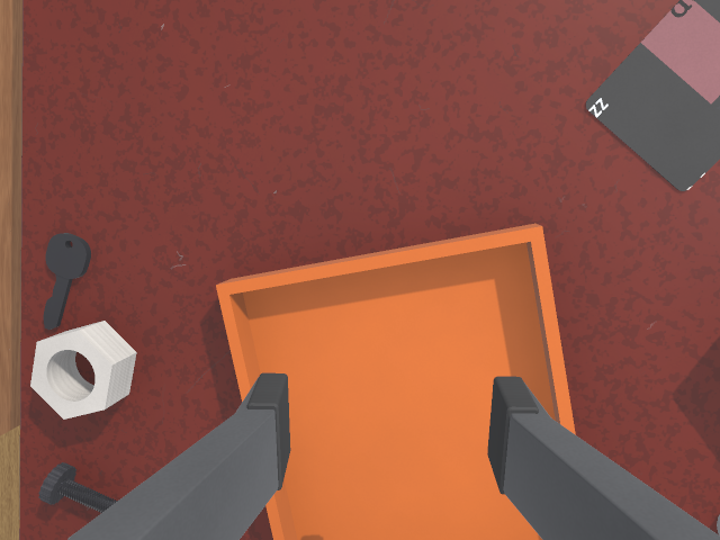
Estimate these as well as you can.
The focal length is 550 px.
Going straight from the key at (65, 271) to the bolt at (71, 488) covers 10.8 cm.
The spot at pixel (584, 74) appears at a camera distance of 22.3 cm.
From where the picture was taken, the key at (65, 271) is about 26.7 cm away.
